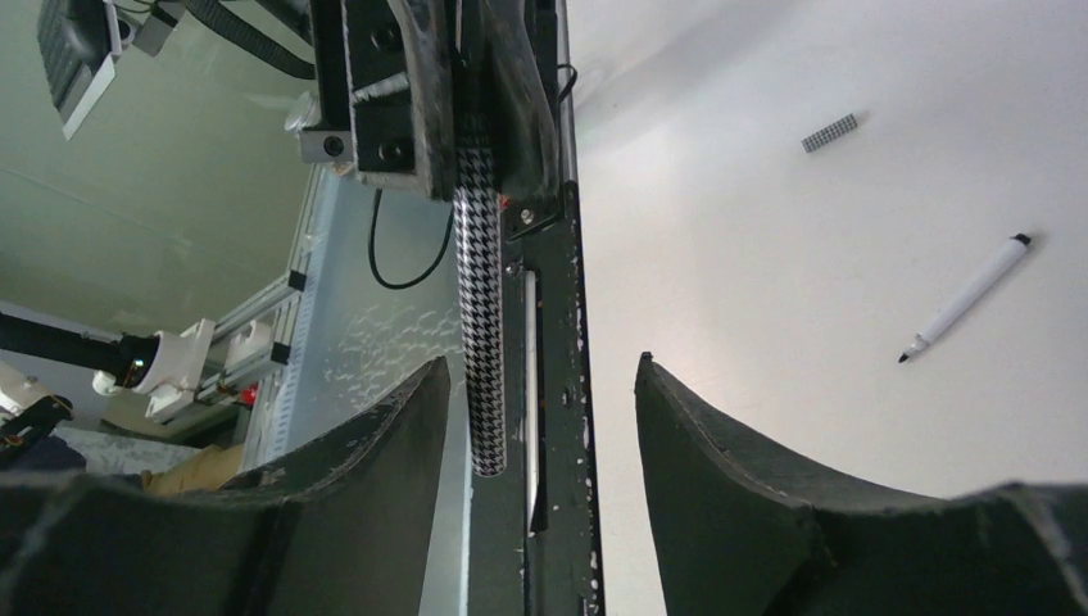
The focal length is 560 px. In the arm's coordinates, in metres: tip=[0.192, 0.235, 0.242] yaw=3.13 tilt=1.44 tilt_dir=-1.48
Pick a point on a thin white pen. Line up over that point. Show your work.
Thin white pen: at (1010, 253)
Where the gripper would land: (800, 498)
Error right in the image ≈ 0.132 m
Error up in the image ≈ 0.107 m
Image right, in the arm's axes = (cos(yaw), sin(yaw)) = (cos(3.13), sin(3.13)) = (-1.000, 0.012)
Image up, in the arm's axes = (-sin(yaw), cos(yaw)) = (-0.012, -1.000)
Move = error right × image right + error up × image up = 0.132 × (-1.000, 0.012) + 0.107 × (-0.012, -1.000) = (-0.133, -0.105) m
Goal = tip + move = (0.192, 0.235) + (-0.133, -0.105) = (0.059, 0.130) m
Distance to move = √((-0.133)² + (-0.105)²) = 0.169 m
Lined up already (within 0.02 m)? 0.169 ≥ 0.02, so no
